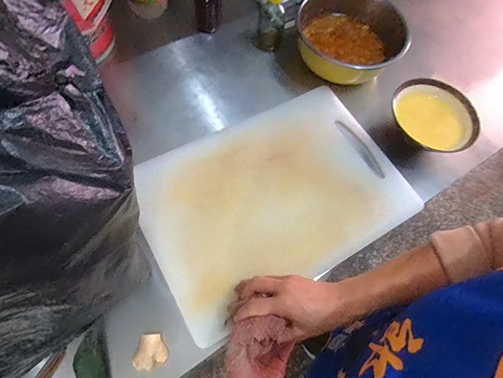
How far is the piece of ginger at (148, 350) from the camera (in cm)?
45.8
